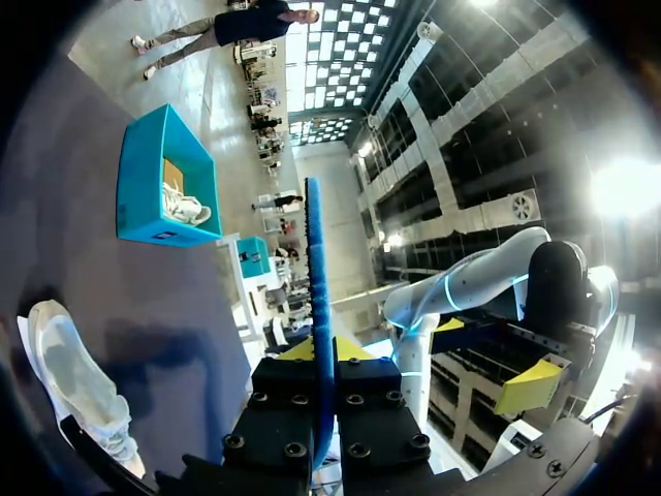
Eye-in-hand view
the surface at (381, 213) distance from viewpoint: 913.9 centimetres
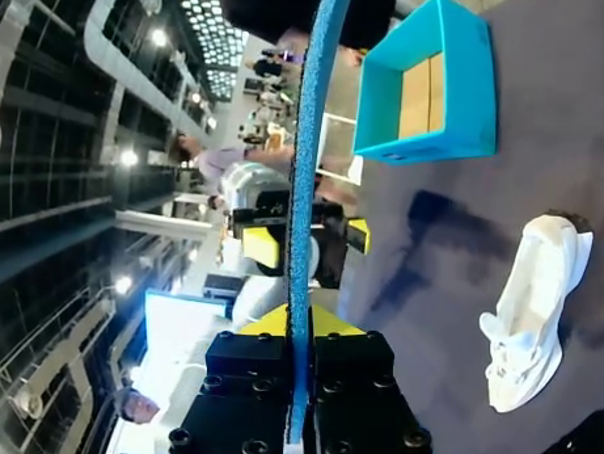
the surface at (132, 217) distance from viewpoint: 630.4 centimetres
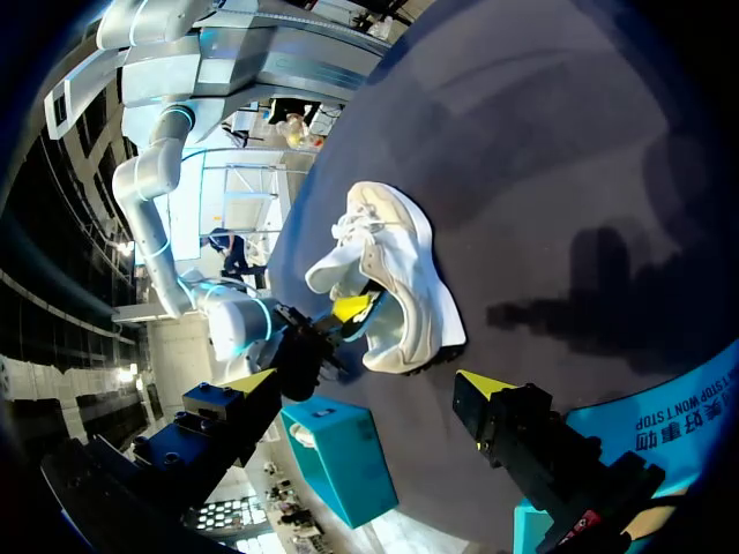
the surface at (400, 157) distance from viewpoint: 34.7 centimetres
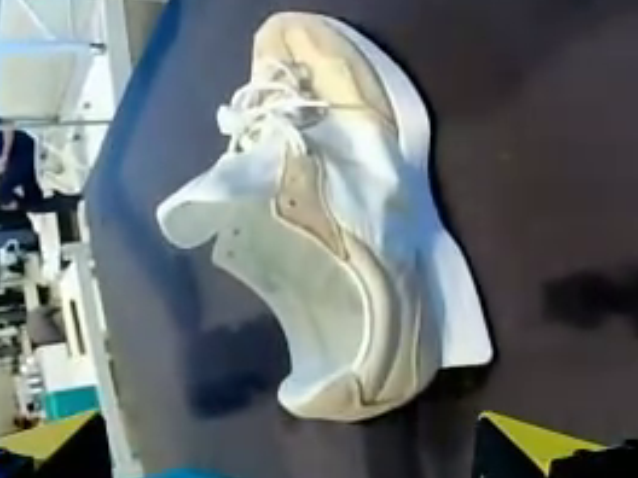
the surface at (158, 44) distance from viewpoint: 67.2 centimetres
